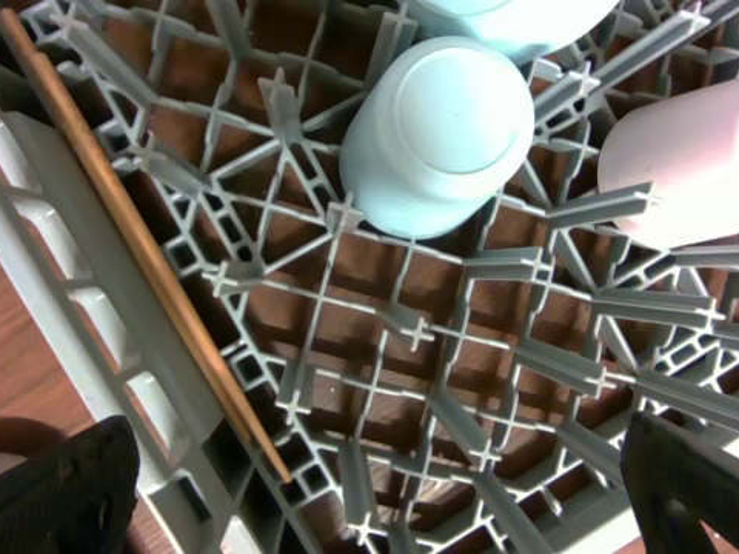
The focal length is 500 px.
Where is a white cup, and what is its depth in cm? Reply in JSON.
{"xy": [439, 137], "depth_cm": 16.9}
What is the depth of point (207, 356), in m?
0.244
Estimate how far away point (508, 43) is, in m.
0.216
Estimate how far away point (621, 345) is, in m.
0.278
